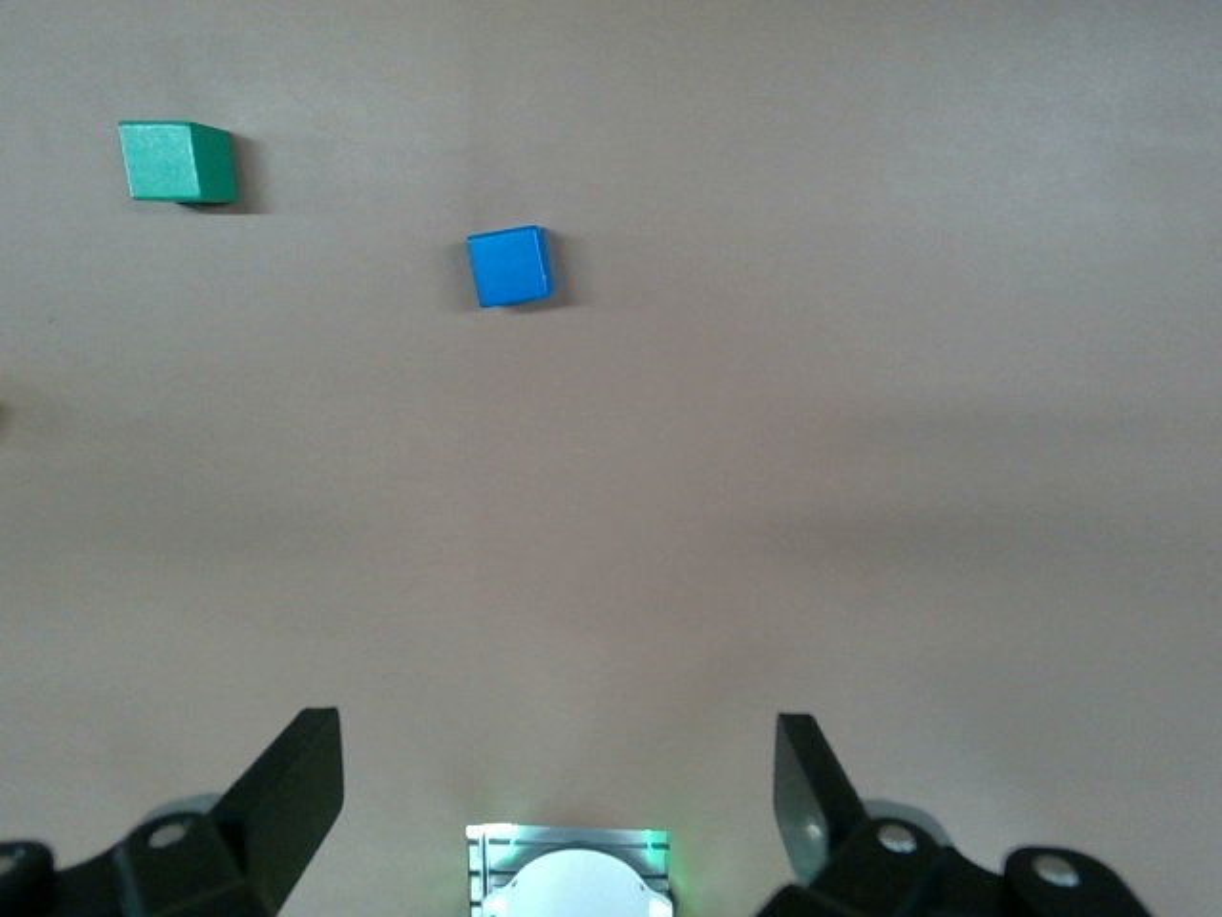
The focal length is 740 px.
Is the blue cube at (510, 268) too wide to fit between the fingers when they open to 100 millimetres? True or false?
false
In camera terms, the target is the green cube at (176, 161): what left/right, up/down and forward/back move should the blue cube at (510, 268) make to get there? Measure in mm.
left 222 millimetres, up 67 millimetres, back 25 millimetres
